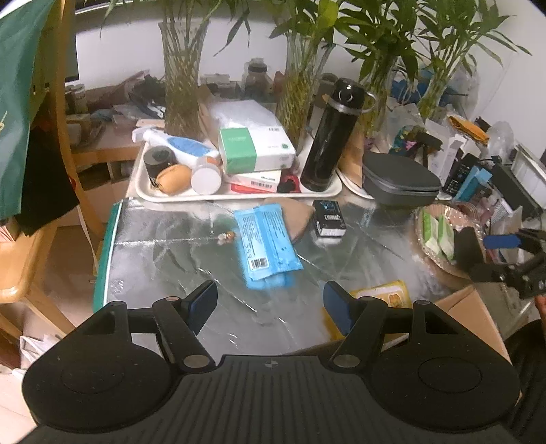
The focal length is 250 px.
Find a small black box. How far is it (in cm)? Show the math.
Pixel: (328, 219)
Edge pixels: (328, 200), (331, 238)
Span in pixels = sqrt((331 - 328)**2 + (238 - 200)**2) = 38 px
Physical span ~ 7.4 cm
Distance from the camera = focal length * physical span / span in pixels = 250 * 7.4 / 38 = 48.7 cm
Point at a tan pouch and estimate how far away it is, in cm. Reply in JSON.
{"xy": [295, 213], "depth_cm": 45.6}
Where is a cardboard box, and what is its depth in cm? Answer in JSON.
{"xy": [471, 309], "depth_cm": 21.6}
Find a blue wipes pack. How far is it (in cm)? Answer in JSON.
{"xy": [266, 244], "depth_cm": 38.4}
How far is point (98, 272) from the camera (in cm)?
32.4
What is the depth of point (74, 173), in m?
0.522
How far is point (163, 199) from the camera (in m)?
0.419
